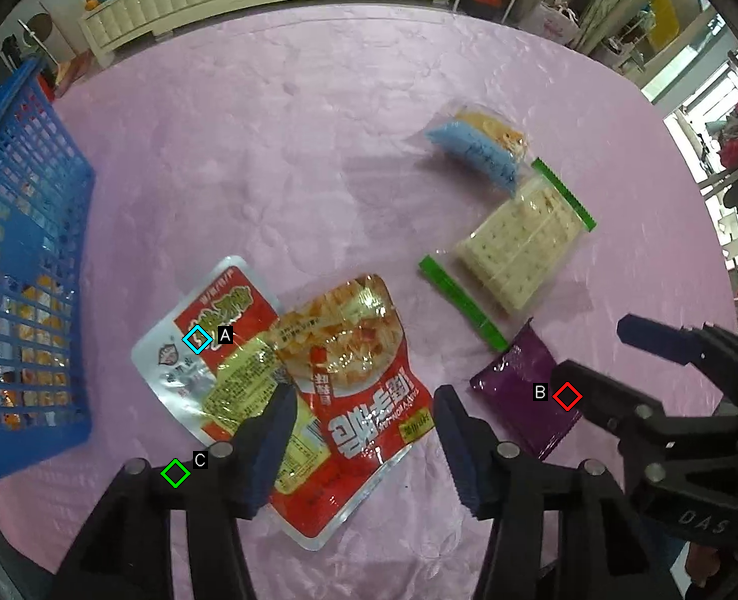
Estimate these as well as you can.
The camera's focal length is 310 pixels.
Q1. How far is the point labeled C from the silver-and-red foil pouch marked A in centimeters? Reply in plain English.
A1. Around 8.0 cm, point to point.

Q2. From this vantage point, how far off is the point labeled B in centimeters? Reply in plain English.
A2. 10.0 cm from the camera.

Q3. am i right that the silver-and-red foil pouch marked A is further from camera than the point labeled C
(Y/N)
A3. Y

